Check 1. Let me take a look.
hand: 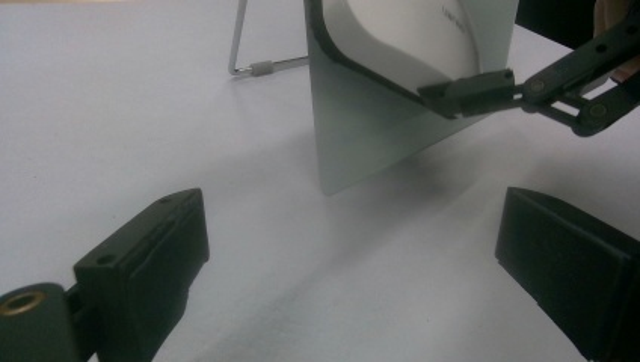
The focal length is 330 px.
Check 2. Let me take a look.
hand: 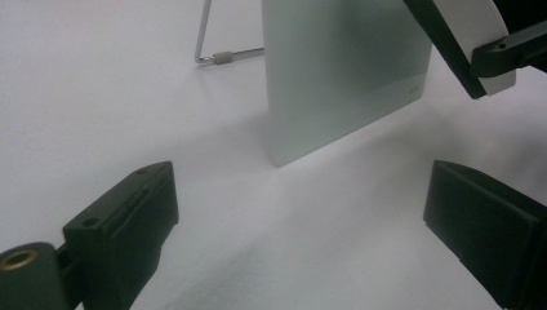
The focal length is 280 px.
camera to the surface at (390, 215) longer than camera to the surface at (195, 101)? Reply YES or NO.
NO
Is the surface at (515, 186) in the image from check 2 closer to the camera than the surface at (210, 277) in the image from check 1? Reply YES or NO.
NO
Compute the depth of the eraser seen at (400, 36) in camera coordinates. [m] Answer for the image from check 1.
approx. 0.14 m
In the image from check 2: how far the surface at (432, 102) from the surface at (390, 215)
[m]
approx. 0.19 m
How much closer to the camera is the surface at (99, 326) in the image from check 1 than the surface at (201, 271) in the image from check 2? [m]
0.08 m
